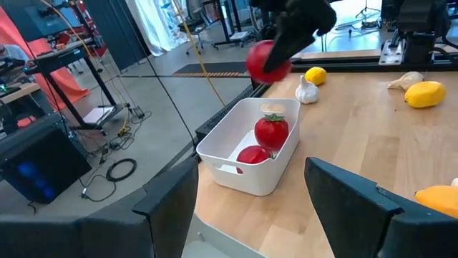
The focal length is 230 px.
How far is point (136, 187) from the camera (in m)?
1.92
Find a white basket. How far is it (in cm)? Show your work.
Pixel: (230, 138)
Endpoints: (219, 123), (289, 157)
Span in pixels = √((289 - 219)² + (157 - 123)²) = 78 px
True span ≈ 15.2 cm
Distance from the camera = focal length × true span / span in pixels = 230 × 15.2 / 78 = 44.8 cm
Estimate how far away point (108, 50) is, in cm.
459.5
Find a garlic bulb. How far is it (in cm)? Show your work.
Pixel: (308, 89)
Endpoints: (303, 103), (310, 82)
Span in pixels = √((310 - 303)² + (103 - 82)²) = 22 px
True span ≈ 5.6 cm
Distance from the camera = focal length × true span / span in pixels = 230 × 5.6 / 22 = 58.5 cm
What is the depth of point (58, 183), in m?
2.11
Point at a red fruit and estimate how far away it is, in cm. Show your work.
Pixel: (270, 127)
Endpoints: (257, 122), (285, 139)
Span in pixels = √((285 - 257)² + (139 - 122)²) = 33 px
True span ≈ 6.0 cm
Distance from the camera = focal length × true span / span in pixels = 230 × 6.0 / 33 = 41.8 cm
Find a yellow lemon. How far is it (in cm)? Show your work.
Pixel: (425, 94)
Endpoints: (423, 81), (427, 106)
Span in pixels = √((427 - 423)² + (106 - 81)²) = 25 px
True span ≈ 5.1 cm
Distance from the camera = focal length × true span / span in pixels = 230 × 5.1 / 25 = 46.9 cm
